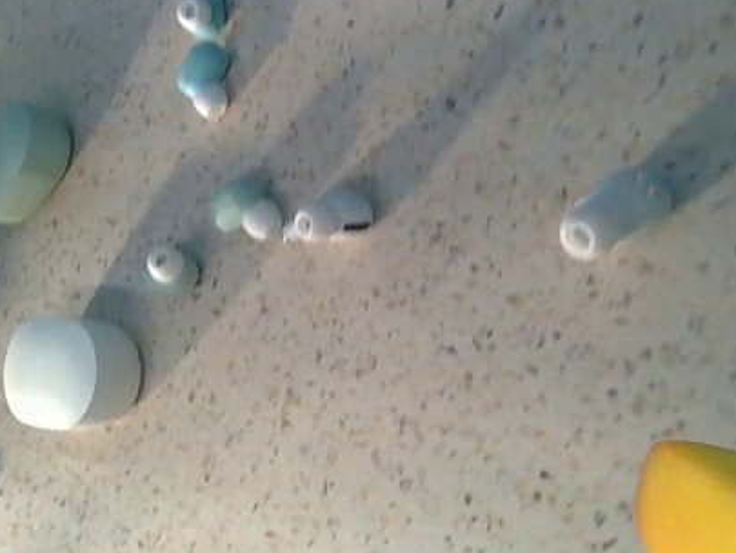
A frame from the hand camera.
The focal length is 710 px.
relative to the green case at x=17, y=159, is the lone white earbud left or right in the picture? right
Quick check: is the scattered earbuds within 0.037 m of the gripper's aim line? Yes or no? yes
If the gripper picked up the lone white earbud, would it bring it closer to the camera or farther from the camera to place it at the green case at x=17, y=159? farther
If the gripper were moved 0.2 m forward, would its fingertips pass beyond the scattered earbuds? Yes or no? yes
